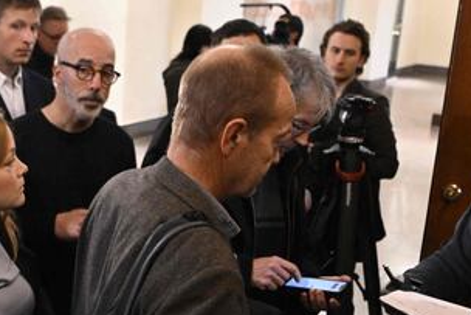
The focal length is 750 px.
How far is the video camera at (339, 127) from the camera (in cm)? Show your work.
Edges: (311, 137), (368, 137)
Real size ≈ 18.9 cm
Size in pixels = 368 − 311 = 57 px
Distance from the camera = focal length × real size ÷ size in pixels = 750 × 18.9 ÷ 57 = 248.7 cm
